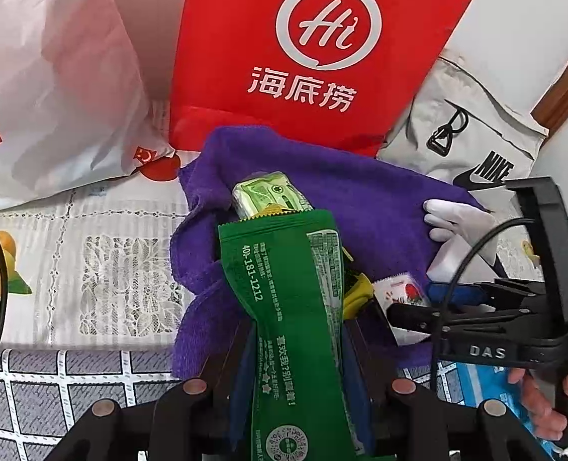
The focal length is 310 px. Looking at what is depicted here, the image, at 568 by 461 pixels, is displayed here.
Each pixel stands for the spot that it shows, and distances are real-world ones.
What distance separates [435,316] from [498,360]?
60 mm

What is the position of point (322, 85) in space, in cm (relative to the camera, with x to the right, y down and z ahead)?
(3.3, -13.0, 25.3)

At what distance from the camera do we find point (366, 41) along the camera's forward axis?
0.715 ft

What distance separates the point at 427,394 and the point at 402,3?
0.266 metres

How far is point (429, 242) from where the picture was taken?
32.6 cm

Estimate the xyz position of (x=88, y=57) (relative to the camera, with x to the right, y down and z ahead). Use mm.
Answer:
(-124, -111, 143)

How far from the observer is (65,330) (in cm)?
16.4

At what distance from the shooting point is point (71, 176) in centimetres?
19.4

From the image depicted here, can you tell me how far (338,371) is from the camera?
0.107 metres

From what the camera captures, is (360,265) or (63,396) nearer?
(63,396)

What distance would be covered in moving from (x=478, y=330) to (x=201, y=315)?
0.518ft

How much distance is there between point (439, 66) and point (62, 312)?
431 millimetres

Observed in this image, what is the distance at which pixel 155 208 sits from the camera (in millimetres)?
245

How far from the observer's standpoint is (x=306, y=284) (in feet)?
0.423

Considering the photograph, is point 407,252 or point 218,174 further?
point 407,252

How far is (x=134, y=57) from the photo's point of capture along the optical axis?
0.204 m

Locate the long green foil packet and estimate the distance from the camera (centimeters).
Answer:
[298, 343], 11.6 centimeters

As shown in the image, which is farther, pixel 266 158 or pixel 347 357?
pixel 266 158
